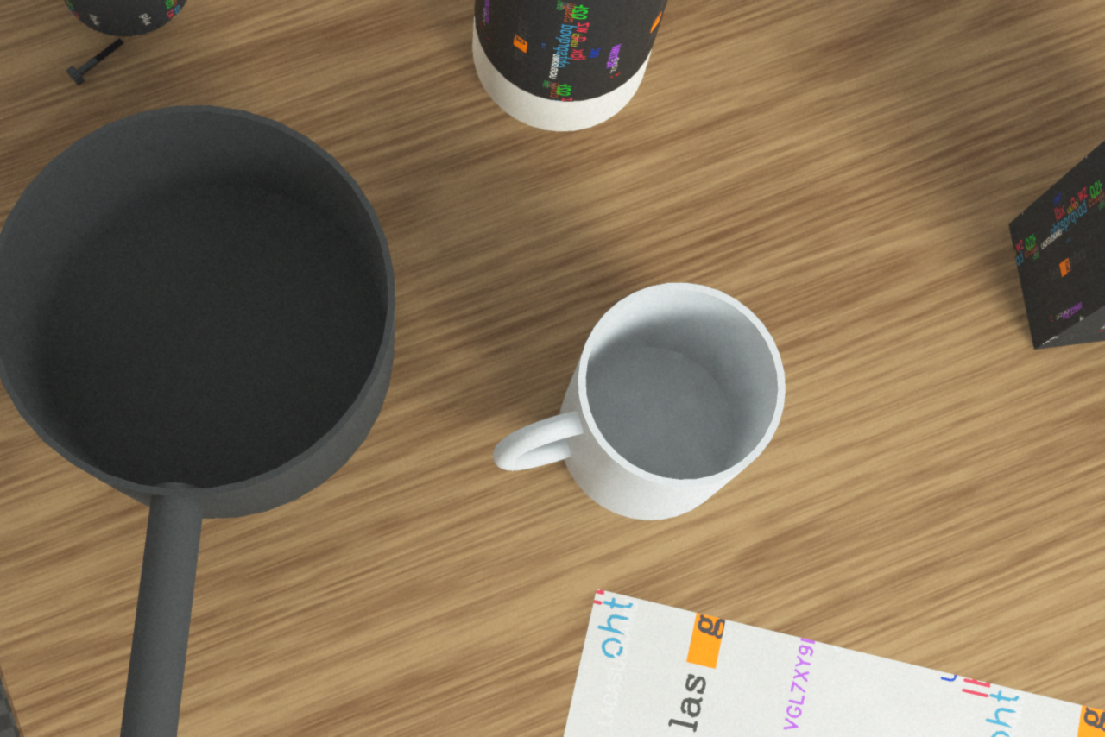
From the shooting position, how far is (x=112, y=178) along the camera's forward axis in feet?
2.472

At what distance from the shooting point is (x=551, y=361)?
0.800 metres

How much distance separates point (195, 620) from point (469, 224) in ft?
0.749

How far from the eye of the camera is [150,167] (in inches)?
30.06

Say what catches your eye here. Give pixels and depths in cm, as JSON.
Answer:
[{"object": "mug", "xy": [661, 403], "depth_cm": 79.5}]

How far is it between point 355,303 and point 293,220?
0.168ft

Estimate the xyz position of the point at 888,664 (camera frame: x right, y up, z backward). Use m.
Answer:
(0.158, -0.139, -0.780)

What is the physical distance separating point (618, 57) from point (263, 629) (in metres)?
0.307

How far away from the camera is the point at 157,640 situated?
65.6 cm

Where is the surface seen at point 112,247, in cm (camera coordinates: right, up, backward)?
(-21.0, 5.8, -79.2)

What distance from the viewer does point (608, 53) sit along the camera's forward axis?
736 mm

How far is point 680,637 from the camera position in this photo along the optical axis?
776 mm

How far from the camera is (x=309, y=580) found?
0.770 m

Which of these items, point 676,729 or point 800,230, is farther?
point 800,230

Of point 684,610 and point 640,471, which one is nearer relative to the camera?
point 640,471

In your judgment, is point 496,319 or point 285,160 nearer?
point 285,160

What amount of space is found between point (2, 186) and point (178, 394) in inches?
5.32

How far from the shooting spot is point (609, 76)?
2.510 ft
